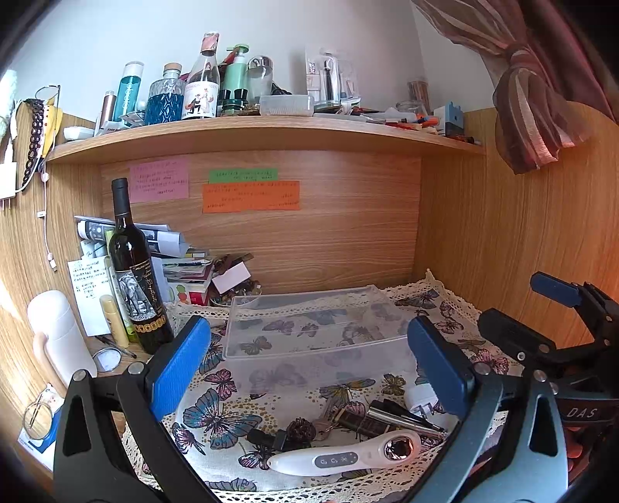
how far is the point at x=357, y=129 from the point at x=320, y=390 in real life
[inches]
The vector from the point at x=320, y=390 to the point at x=357, y=129 has a length of 13.6 inches.
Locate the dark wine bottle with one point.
x=134, y=271
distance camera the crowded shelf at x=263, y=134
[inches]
Along the camera's viewing axis, the crowded shelf at x=263, y=134 is 11.5 inches out.
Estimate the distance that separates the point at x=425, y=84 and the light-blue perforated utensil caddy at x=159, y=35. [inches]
I can't spot any light-blue perforated utensil caddy.
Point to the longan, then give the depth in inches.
I don't see a longan.
